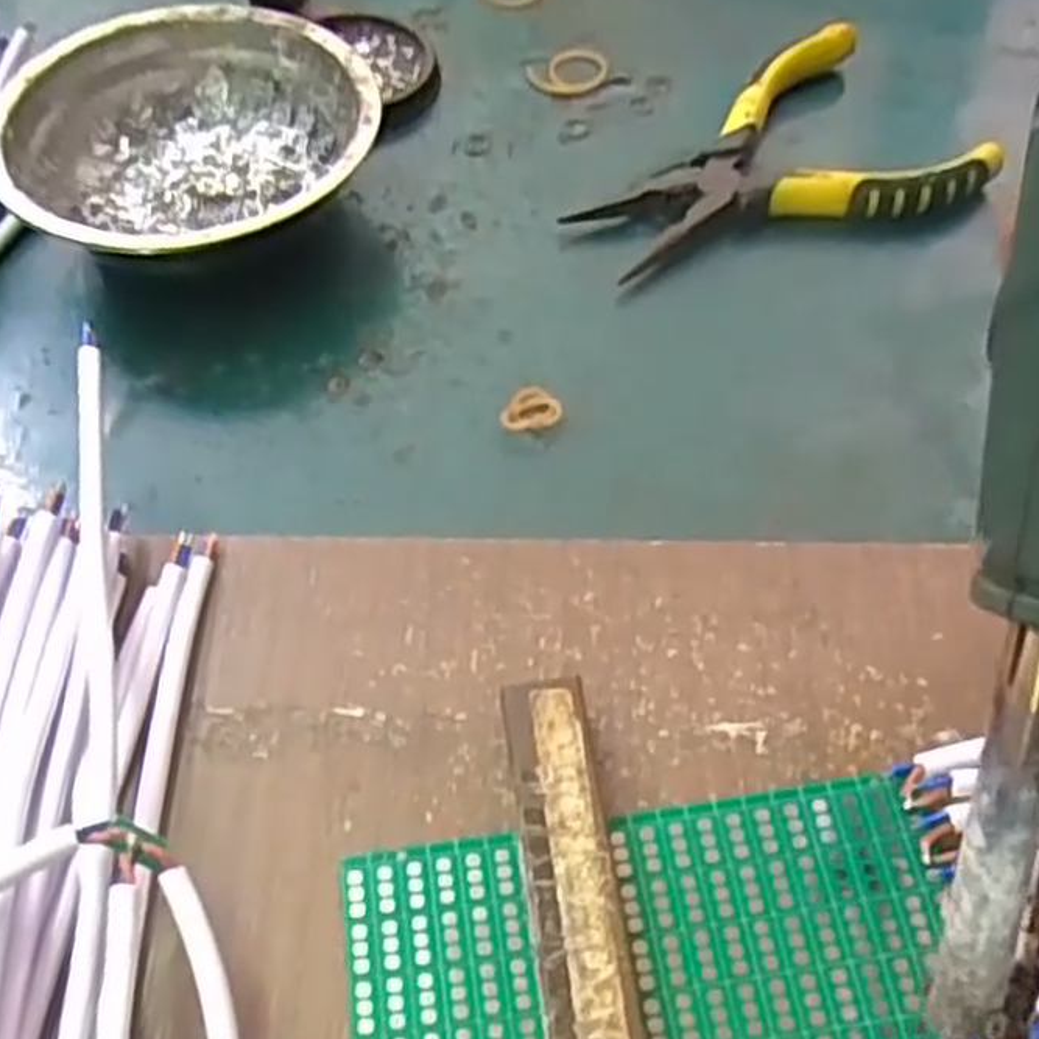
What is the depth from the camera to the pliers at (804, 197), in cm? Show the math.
Opposite edges: (560, 223), (1003, 152)
Real size parallel to the image plane ≈ 16.3 cm
Size in the image = sqrt((1003 - 560)^2 + (223 - 152)^2) = 449 px
Focal length ≈ 1130 px
Distance = focal length * real size / size in the image = 1130 * 16.3 / 449 = 41.0 cm
